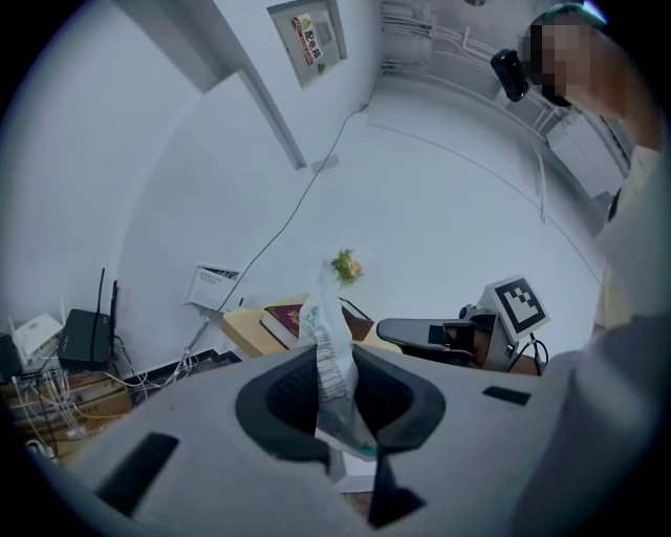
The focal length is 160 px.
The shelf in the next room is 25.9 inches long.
Could you estimate how far the surface at <197, 195> is from the camera? It's about 46.6 cm away.
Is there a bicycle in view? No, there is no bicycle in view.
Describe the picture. A fisheye view shows a gripper holding a white packet in a white-walled room, with a router and cables at the left, a small plant near the middle, and a person with a blurred face at the upper right.
From where this photo was taken, how far away is the crumpled wrapper at <326, 350>? Roughly 8.8 cm from the viewpoint.
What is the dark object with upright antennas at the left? It looks like a black wireless router.
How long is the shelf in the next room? The shelf in the next room is 25.9 inches long.
